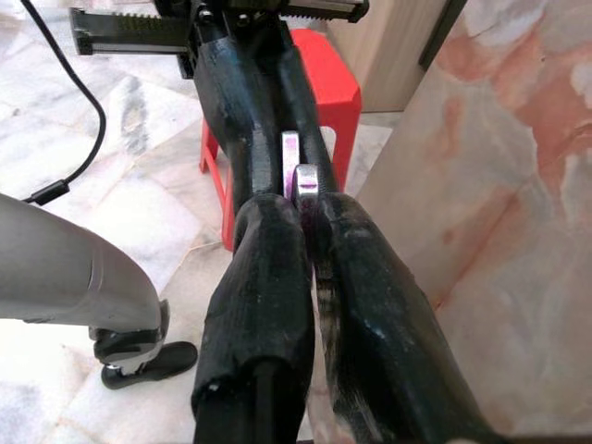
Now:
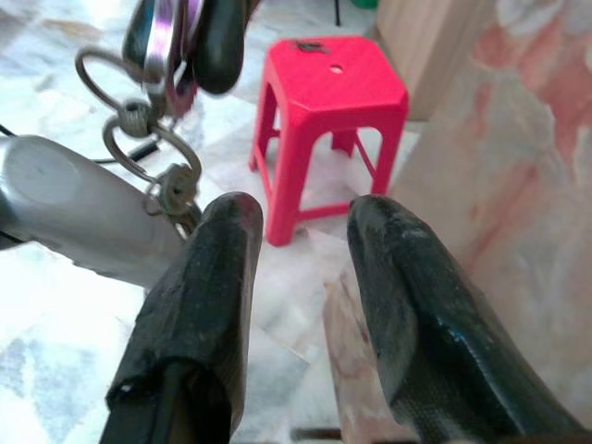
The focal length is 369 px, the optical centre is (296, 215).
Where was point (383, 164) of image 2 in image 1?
[339, 163]
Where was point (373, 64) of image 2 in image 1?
[323, 59]
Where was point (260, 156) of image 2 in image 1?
[210, 158]
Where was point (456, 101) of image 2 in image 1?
[422, 114]
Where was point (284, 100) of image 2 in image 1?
hidden
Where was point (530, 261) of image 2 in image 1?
[515, 297]
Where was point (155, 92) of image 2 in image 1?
moved
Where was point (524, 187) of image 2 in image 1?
[505, 216]
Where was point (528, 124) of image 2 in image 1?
[507, 147]
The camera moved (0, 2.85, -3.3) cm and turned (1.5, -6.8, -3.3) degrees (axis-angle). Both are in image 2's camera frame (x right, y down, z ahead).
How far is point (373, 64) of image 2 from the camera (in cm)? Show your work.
In image 1: (323, 59)
Lens distortion: small
With the camera's turn undone = (323, 59) rotated by (-1.5, 6.8, 3.3) degrees = (376, 71)
Parallax in y = 71 - 64 = 7 px, too small to triangulate
Depth by eye ≈ 81.8 cm
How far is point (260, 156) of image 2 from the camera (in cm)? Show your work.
In image 1: (210, 158)
Lens distortion: small
With the camera's turn undone = (210, 158) rotated by (-1.5, 6.8, 3.3) degrees = (258, 165)
Parallax in y = 165 - 156 = 9 px, too small to triangulate
Depth by eye ≈ 100.9 cm
